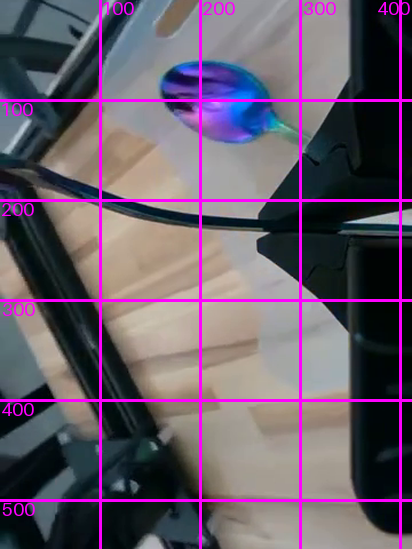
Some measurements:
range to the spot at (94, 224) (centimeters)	35.3
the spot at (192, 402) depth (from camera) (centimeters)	35.7
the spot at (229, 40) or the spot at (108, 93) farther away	spot at (108, 93)
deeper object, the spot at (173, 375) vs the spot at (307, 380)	spot at (173, 375)
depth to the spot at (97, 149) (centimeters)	31.9
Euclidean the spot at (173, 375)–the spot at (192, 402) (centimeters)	3.1
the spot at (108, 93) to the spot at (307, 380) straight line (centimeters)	27.1
